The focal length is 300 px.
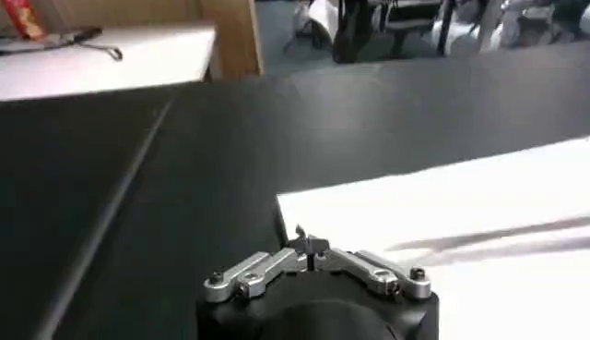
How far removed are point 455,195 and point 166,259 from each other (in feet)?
0.866

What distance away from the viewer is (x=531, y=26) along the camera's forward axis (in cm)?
269.1

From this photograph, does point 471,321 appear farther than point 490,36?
No

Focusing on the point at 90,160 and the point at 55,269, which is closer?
the point at 55,269

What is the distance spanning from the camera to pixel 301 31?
373.5 centimetres

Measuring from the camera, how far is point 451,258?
226mm

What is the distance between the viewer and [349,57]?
1.654m

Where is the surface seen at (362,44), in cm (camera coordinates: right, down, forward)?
(36.0, -64.4, 156.2)

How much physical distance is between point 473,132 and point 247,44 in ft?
2.710

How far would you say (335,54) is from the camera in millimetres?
1842

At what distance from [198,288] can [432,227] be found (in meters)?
0.195

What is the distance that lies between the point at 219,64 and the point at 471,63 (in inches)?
34.54

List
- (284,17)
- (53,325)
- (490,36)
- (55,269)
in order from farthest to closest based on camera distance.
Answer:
(284,17)
(490,36)
(55,269)
(53,325)

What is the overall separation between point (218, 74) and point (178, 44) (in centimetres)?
30.9

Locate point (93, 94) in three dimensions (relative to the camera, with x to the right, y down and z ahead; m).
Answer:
(-0.381, -0.144, 0.577)

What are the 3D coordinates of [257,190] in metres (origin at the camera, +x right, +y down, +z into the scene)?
(-0.038, 0.022, 0.331)

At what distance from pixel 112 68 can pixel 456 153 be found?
2.486ft

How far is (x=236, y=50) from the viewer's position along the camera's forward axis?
1.083 meters

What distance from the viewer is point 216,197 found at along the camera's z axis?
1.074 ft

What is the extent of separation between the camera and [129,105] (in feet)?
1.722

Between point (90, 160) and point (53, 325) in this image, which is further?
point (90, 160)

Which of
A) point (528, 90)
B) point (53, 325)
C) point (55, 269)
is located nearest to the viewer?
point (53, 325)

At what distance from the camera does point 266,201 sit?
31.7 centimetres
